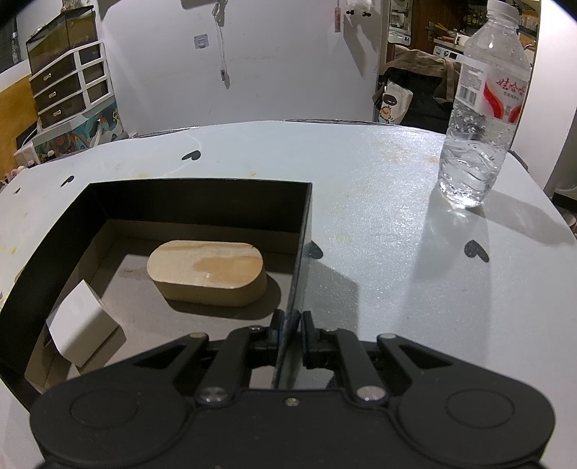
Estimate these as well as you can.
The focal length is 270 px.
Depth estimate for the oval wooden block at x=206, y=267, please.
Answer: about 0.166 m
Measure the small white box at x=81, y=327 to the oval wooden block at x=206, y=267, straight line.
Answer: about 0.099 m
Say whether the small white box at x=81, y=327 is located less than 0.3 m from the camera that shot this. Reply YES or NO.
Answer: YES
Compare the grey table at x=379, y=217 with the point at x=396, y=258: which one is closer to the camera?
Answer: the point at x=396, y=258
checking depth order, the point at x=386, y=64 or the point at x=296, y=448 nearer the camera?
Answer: the point at x=296, y=448
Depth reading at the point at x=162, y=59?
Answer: about 0.751 m
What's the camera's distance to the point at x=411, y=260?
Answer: about 0.197 m
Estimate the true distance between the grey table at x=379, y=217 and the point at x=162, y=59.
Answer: about 1.058 m
